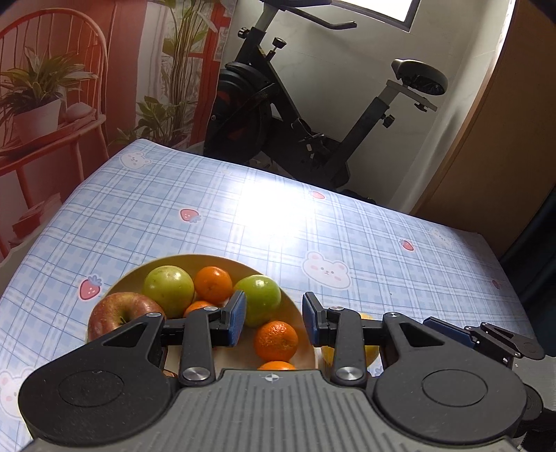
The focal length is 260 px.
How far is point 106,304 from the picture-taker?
150mm

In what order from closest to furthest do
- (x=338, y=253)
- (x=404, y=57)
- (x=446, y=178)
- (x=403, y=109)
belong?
(x=338, y=253)
(x=446, y=178)
(x=404, y=57)
(x=403, y=109)

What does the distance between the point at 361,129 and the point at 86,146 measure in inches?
35.81

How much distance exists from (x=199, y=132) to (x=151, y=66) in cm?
42.6

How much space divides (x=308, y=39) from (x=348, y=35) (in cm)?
19.9

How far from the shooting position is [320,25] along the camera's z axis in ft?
2.93

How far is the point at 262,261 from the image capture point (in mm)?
298

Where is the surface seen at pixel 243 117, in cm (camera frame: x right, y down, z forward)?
(-12.7, -50.6, 103.3)

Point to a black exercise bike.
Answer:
(278, 115)

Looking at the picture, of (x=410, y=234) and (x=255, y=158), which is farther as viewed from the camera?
(x=255, y=158)

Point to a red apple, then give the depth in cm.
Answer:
[118, 313], 15.0 cm

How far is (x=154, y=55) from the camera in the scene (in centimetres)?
58.7

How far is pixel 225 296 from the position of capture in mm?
216

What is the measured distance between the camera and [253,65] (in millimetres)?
904

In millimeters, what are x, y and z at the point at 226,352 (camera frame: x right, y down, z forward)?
(-40, 101, 207)

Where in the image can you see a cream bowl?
[222,259]

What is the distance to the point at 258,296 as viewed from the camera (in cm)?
21.2

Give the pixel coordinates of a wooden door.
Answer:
(487, 139)

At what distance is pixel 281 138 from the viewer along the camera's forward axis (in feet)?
3.50

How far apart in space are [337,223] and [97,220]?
1.126 feet

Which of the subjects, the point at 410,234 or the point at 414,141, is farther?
the point at 414,141
